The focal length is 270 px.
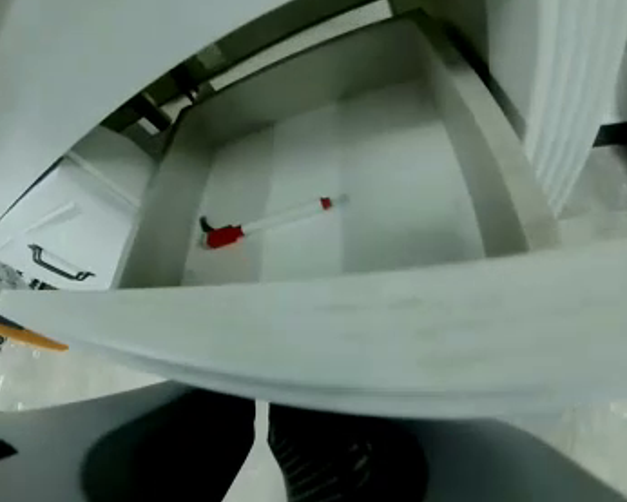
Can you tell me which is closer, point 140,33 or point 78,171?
point 140,33

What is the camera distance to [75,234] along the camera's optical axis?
245mm

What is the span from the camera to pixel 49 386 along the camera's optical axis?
39.70 inches

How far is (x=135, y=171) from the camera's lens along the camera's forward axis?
207 millimetres

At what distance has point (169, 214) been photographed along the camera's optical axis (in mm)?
221

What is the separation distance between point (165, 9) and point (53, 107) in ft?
0.315

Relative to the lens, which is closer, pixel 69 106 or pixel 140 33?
pixel 140 33

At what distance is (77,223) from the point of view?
0.222 m

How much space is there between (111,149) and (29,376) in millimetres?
2026

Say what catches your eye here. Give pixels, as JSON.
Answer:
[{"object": "red cap", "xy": [223, 236]}]

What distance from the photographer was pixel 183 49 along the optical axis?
0.273 feet

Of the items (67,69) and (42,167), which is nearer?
(67,69)

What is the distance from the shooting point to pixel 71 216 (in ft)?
0.687

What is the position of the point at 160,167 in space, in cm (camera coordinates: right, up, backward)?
(-13.7, 7.5, -21.4)

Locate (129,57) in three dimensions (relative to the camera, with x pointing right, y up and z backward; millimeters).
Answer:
(-75, 82, -82)

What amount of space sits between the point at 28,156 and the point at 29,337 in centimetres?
108.2

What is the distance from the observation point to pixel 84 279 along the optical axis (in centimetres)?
41.9

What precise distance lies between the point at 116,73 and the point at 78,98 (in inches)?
1.31
